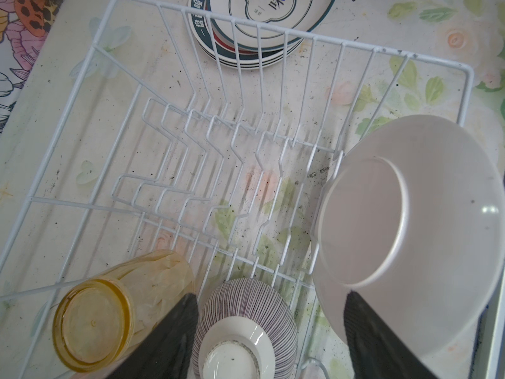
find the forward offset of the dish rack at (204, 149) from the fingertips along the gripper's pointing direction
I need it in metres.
0.225 metres

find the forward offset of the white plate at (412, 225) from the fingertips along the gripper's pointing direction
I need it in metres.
0.043 metres

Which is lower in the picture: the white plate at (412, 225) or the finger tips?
The finger tips

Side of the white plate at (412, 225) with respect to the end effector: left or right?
Right

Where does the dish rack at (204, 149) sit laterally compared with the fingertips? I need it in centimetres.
Left: 9.0 centimetres

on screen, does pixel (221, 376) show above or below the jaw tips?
Below

